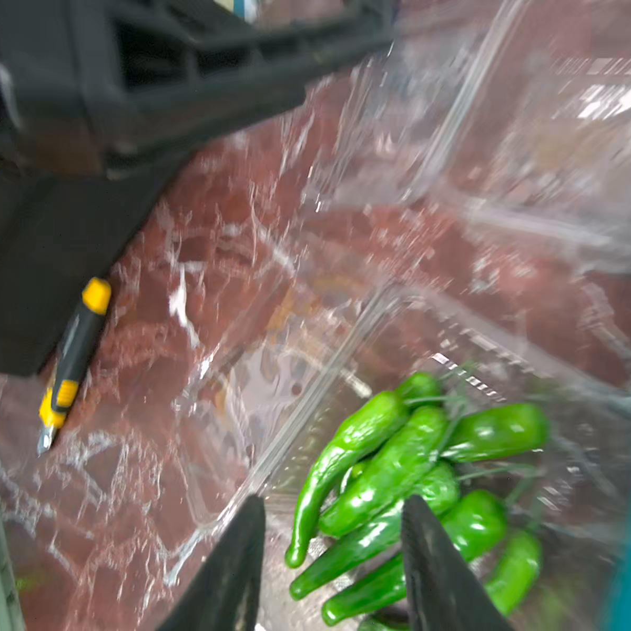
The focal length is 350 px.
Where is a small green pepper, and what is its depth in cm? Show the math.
Position in the image: (407, 456)
Edge pixels: (334, 536), (446, 414)
Apparent size = √((446 - 334)² + (536 - 414)²) = 166 px
True size ≈ 8.4 cm
Distance = focal length · true size / apparent size = 350 · 8.4 / 166 = 17.7 cm
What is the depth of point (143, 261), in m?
0.379
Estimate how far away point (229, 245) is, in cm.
33.6
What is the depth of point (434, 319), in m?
0.234
